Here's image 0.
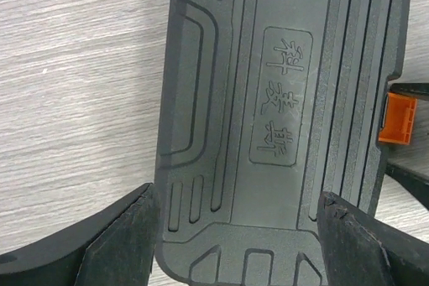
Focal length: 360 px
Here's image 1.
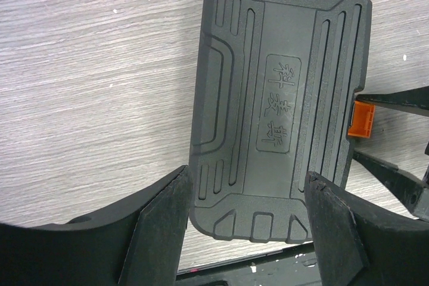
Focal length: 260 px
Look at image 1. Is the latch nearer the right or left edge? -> right
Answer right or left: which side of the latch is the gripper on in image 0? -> left
